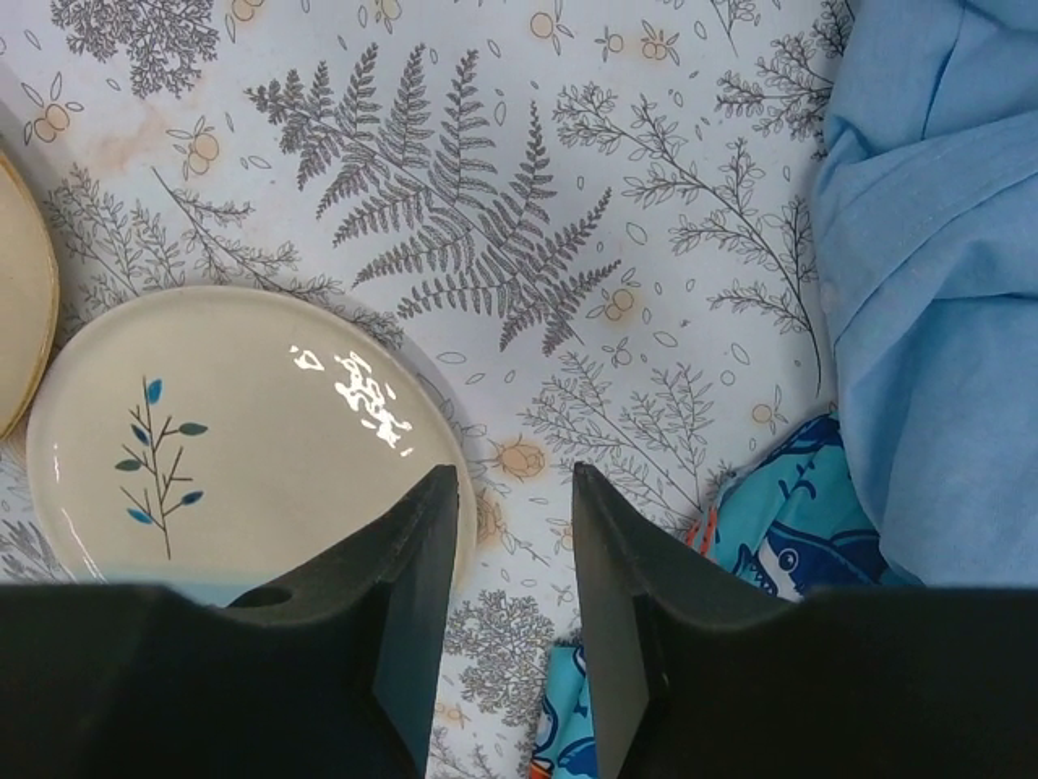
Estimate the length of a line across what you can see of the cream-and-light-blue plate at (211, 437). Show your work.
Real span ≈ 19.5 cm
Edge pixels: (28, 463), (445, 422)
Span in pixels = √((445 − 28)² + (463 − 422)²) = 419 px
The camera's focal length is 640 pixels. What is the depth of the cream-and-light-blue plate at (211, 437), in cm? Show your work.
Depth = focal length × real span / span in pixels = 640 × 19.5 / 419 = 29.8 cm
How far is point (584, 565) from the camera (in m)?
0.118
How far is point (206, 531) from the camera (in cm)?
30.2
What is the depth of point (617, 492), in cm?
11.9
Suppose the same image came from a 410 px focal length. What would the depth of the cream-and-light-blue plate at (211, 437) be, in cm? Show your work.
Depth = focal length × real span / span in pixels = 410 × 19.5 / 419 = 19.1 cm
